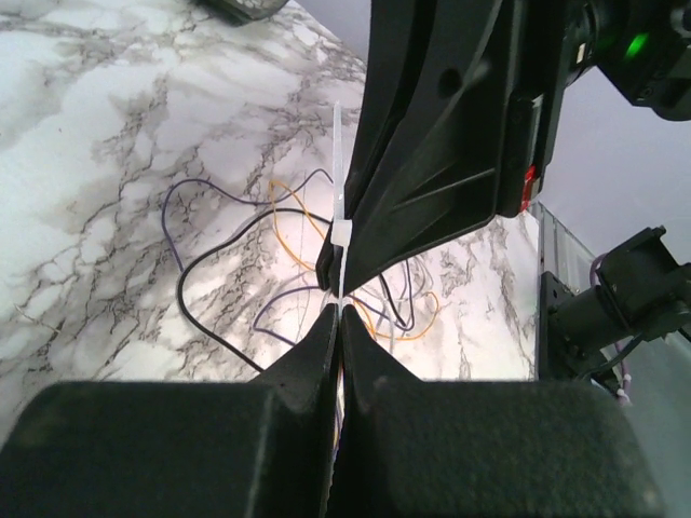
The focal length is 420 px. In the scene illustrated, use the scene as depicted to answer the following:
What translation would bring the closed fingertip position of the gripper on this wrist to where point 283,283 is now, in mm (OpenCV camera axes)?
(-37, -2, 146)

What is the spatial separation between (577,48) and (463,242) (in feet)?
1.04

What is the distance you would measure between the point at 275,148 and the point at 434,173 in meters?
0.25

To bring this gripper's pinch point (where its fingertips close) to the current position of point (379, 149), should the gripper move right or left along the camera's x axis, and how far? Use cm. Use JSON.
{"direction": "right", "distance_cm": 1.9}

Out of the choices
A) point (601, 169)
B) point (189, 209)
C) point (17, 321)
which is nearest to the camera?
point (17, 321)

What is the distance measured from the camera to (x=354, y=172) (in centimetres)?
15.5

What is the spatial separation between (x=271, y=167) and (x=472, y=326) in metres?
0.23

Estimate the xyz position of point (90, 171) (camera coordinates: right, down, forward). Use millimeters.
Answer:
(-157, -55, 259)

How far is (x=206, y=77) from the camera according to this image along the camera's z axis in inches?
15.17

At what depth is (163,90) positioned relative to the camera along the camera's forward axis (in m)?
0.34

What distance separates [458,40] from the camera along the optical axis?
0.13 m

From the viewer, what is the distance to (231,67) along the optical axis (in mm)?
419

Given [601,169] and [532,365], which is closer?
[532,365]

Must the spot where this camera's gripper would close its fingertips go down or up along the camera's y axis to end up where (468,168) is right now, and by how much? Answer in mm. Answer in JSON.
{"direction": "up", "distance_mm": 54}

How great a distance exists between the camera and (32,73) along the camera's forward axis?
277 mm

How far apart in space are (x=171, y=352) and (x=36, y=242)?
89 mm

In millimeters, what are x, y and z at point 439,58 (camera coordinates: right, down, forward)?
(31, -66, 138)

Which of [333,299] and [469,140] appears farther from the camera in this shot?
[333,299]

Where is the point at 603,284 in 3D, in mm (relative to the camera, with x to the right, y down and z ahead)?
(261, 24, 424)

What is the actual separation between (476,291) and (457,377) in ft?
0.40

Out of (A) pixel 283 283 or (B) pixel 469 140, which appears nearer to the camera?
(B) pixel 469 140

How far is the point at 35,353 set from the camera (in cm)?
18.8

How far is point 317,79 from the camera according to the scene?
0.52 metres

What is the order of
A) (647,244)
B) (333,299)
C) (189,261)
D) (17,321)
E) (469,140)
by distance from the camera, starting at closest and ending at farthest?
(469,140) → (17,321) → (189,261) → (333,299) → (647,244)

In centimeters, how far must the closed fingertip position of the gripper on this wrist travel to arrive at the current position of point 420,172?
6.1

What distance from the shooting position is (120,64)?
12.99 inches

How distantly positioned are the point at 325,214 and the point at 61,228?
198 millimetres
